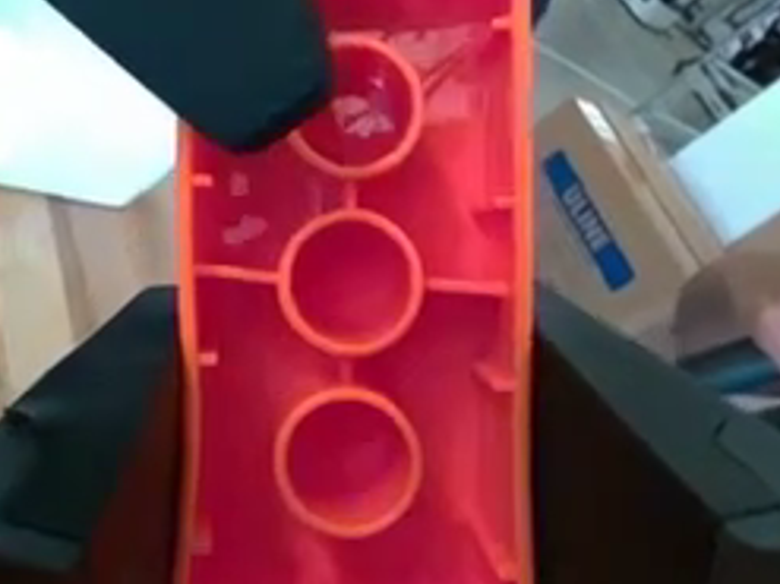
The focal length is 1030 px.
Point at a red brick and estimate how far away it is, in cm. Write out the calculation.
Pixel: (361, 326)
Edge pixels: (178, 298), (532, 298)
Apparent span = 532 - 178 = 354 px
Real span ≈ 3.2 cm
Distance = focal length × real span / apparent span = 1030 × 3.2 / 354 = 9.3 cm
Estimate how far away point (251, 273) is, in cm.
9.5
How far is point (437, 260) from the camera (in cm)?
9.9
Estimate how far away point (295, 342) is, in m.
0.099
